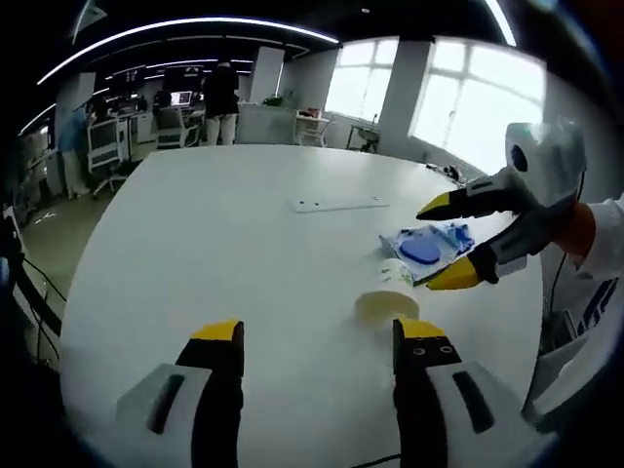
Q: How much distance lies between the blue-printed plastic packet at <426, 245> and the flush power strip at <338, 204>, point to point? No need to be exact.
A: 22 cm
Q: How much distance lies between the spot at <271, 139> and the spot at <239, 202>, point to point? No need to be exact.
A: 120 cm
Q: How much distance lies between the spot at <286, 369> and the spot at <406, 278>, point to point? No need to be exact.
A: 17 cm
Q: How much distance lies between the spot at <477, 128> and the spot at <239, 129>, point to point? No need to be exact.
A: 255 cm
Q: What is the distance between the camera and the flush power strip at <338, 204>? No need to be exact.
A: 48 cm
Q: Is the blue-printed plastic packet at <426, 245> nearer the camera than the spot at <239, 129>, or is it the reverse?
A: The blue-printed plastic packet at <426, 245>
